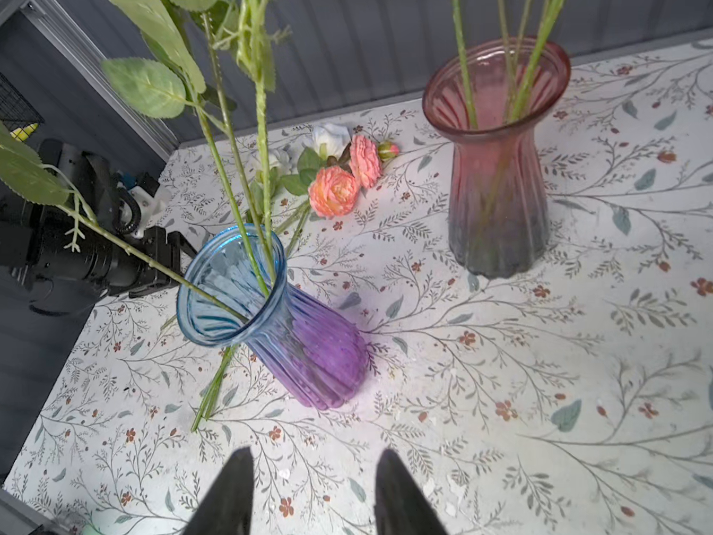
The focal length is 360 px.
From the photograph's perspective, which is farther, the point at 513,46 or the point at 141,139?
the point at 141,139

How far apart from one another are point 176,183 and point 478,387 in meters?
0.715

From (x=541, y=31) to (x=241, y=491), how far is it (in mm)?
284

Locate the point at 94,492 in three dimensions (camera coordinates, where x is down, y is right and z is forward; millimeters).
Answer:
(299, -372, 465)

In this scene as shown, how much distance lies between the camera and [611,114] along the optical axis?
1.608 ft

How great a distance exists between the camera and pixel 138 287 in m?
0.390

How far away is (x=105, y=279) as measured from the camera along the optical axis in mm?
359

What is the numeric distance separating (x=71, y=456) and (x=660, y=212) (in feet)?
2.729

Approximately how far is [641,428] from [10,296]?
900 mm

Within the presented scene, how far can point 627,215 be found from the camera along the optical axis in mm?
424

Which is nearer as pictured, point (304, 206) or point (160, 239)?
point (160, 239)

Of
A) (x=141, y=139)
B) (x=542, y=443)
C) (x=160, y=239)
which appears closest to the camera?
(x=542, y=443)

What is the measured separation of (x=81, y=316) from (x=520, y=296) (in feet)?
2.654

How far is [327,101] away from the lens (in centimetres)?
71.2

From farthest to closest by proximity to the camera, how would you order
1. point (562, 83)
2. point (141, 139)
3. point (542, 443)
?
1. point (141, 139)
2. point (542, 443)
3. point (562, 83)

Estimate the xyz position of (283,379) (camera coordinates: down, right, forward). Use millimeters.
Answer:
(103, -75, 347)

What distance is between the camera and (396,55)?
61.5 centimetres

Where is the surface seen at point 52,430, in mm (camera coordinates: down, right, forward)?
(258, -512, 542)

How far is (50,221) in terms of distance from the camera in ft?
1.006

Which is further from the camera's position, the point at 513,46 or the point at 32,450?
the point at 32,450

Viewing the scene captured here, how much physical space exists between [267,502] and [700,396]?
0.416 m

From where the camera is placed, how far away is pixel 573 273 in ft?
1.356

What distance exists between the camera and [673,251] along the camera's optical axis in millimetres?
394
